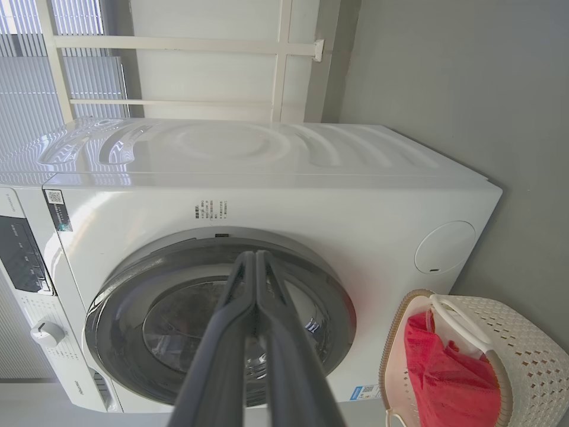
How far is the surface at [521, 311] from the surface at [26, 232]?
(1) 0.715 metres
(2) 0.397 metres
Answer:
1
need distance the surface at [200, 103] to the surface at [535, 26]
(1) 1.591 metres
(2) 0.912 metres
Answer:
2
Less than 0.72 metres between the lens and the surface at [26, 232]?
(1) No
(2) Yes
Answer:
2
